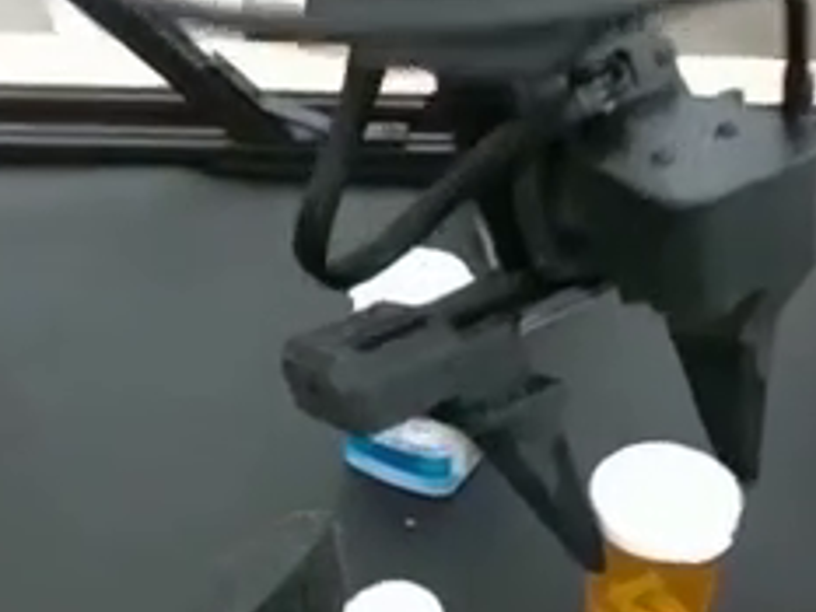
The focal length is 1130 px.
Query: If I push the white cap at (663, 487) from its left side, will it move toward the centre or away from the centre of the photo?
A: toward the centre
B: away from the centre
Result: B
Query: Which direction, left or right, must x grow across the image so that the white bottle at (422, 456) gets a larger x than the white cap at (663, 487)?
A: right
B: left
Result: B
